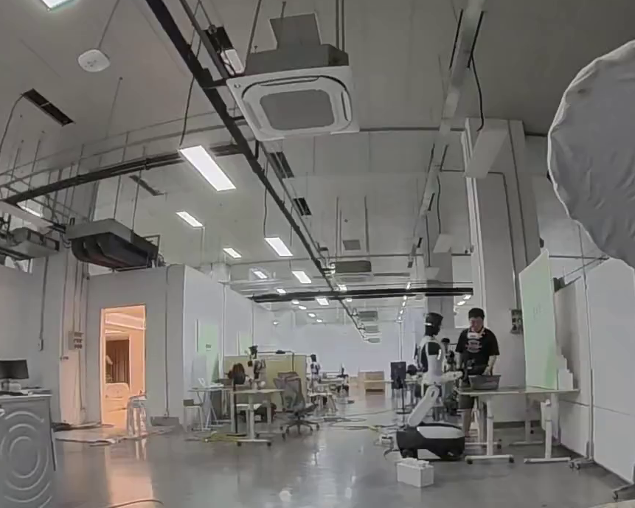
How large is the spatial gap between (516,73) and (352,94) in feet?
11.273

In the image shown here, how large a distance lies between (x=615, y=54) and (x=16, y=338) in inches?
336.50

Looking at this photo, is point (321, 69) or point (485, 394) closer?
point (321, 69)

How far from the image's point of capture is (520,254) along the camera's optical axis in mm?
6006

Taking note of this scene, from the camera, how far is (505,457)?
351.0cm

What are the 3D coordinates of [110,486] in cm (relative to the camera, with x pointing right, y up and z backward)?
(-194.7, -194.3, -309.6)

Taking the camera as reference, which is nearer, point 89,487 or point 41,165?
point 89,487

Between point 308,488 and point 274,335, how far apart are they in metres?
4.970

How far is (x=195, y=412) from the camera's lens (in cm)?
662.7

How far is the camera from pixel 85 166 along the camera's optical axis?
7.330 metres

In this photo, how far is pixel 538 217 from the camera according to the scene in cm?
640.1

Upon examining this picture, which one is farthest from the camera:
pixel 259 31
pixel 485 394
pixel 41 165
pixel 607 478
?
pixel 41 165

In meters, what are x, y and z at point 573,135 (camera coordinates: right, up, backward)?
(0.805, 0.436, -1.193)

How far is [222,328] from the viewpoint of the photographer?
26.483 ft

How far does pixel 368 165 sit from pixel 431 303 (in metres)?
2.950

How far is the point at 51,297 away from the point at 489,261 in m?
7.668

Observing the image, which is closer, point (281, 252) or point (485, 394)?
point (485, 394)

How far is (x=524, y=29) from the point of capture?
468.4 centimetres

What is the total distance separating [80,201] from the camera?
7.477m

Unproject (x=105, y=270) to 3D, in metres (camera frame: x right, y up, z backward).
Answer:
(-4.187, -0.142, -7.789)

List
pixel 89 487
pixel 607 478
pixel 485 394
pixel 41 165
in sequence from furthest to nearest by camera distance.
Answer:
pixel 41 165 > pixel 485 394 > pixel 89 487 > pixel 607 478

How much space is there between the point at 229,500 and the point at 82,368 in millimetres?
5644

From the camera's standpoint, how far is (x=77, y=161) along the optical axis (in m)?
7.180
